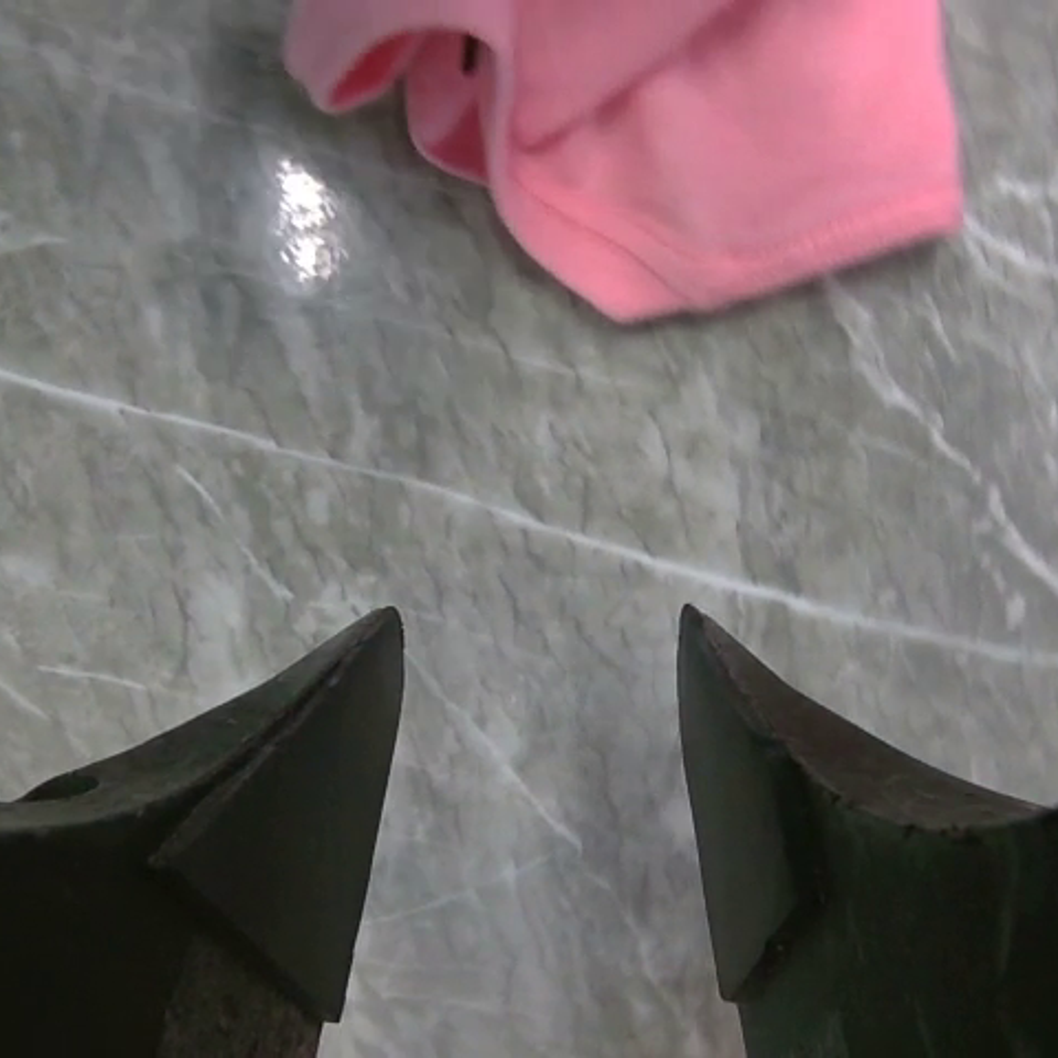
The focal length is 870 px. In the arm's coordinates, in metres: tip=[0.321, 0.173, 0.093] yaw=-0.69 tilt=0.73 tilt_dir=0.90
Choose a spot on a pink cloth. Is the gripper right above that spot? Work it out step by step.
Pink cloth: at (684, 153)
Where the gripper would land: (554, 551)
Gap right in the picture ≈ 0.030 m
Gap up in the picture ≈ 0.096 m
Picture right, in the arm's axes = (cos(yaw), sin(yaw)) = (cos(-0.69), sin(-0.69)) = (0.771, -0.637)
Picture up, in the arm's axes = (-sin(yaw), cos(yaw)) = (0.637, 0.771)
Move = gap right · picture right + gap up · picture up = 0.030 · (0.771, -0.637) + 0.096 · (0.637, 0.771) = (0.084, 0.055) m
Target = tip + move = (0.321, 0.173) + (0.084, 0.055) = (0.405, 0.228) m
Length of the move = √(0.084² + 0.055²) = 0.100 m
Lined up (within 0.02 m)? 0.100 ≥ 0.02, so no
